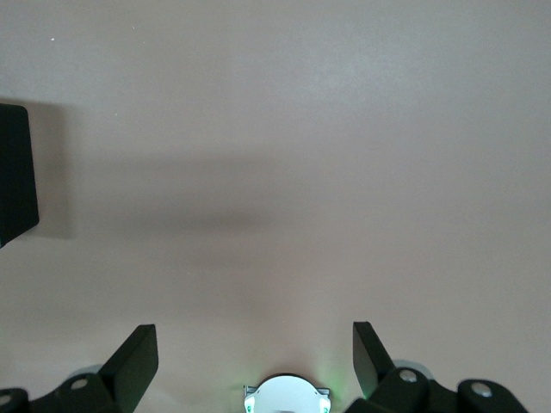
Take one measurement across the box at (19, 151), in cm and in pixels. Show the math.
Physical size ≈ 22.7 cm
Opposite edges: (19, 106), (19, 235)
Apparent size = 235 - 106 = 129 px
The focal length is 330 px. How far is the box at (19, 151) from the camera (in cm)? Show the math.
Distance from the camera = focal length * physical size / apparent size = 330 * 22.7 / 129 = 58.1 cm
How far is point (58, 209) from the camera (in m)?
0.644
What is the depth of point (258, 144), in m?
0.589
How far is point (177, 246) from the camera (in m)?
0.653
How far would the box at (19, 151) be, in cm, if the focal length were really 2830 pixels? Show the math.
Distance from the camera = focal length * physical size / apparent size = 2830 * 22.7 / 129 = 498.0 cm
